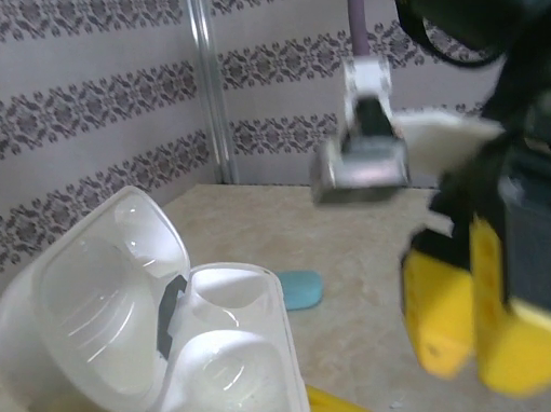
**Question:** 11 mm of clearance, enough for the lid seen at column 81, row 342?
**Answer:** no

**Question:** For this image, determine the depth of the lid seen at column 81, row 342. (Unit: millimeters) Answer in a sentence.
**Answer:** The lid seen at column 81, row 342 appears at a camera distance of 56 mm.

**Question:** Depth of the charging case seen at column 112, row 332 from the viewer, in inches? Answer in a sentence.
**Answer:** Looking through the camera, the charging case seen at column 112, row 332 is about 2.4 in away.

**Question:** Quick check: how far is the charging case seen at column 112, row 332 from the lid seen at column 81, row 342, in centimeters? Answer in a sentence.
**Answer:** The vector from the charging case seen at column 112, row 332 to the lid seen at column 81, row 342 has a length of 0.7 cm.

